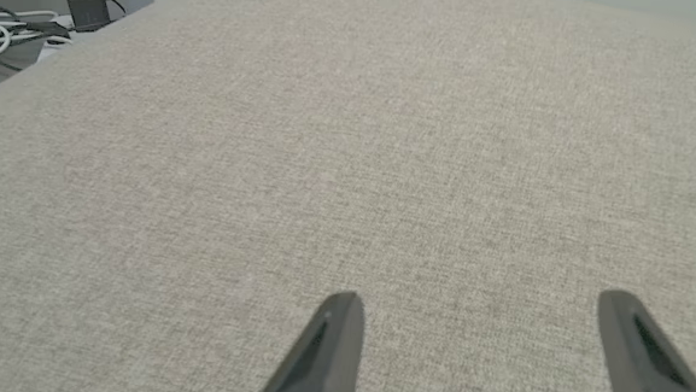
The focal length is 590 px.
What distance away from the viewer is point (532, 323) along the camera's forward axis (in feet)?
0.559

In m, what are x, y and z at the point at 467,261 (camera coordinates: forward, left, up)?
(0.193, -0.039, -0.021)

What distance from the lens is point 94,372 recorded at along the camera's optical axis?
0.180 m

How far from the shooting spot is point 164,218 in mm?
226

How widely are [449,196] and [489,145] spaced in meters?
0.037

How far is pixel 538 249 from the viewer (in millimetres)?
193

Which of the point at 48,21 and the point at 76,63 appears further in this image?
the point at 48,21

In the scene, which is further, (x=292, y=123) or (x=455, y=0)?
(x=455, y=0)

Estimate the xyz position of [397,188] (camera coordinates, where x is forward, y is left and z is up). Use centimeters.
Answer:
(22.5, -1.8, 0.3)

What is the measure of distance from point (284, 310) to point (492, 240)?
0.235 feet

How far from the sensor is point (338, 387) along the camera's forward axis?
0.276 feet

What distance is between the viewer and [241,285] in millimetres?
197

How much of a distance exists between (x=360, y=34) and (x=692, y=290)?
0.232 metres

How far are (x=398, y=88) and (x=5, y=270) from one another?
16.8 centimetres

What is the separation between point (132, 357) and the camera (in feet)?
0.597

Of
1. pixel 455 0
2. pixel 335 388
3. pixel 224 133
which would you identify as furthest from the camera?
pixel 455 0

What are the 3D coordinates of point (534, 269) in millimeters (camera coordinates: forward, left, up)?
(187, -60, -24)

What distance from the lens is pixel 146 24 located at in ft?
1.258

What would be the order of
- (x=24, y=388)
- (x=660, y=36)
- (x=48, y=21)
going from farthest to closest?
(x=48, y=21) → (x=660, y=36) → (x=24, y=388)

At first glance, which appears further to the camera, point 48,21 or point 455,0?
point 48,21

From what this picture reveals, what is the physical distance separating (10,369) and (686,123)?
0.268 metres

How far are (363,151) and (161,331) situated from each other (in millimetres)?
102

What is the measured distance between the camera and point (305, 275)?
0.644ft
